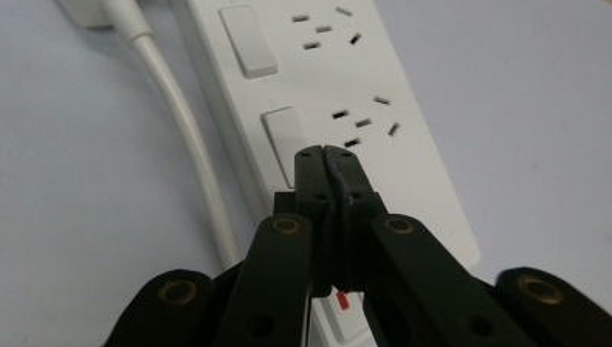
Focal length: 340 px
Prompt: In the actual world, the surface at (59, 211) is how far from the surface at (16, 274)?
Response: I'd say 0.022m.

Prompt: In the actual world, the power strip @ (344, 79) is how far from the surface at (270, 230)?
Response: I'd say 0.090m.

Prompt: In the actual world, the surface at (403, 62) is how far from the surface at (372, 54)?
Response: I'd say 0.048m.

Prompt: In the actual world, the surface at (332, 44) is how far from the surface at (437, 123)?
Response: I'd say 0.083m.

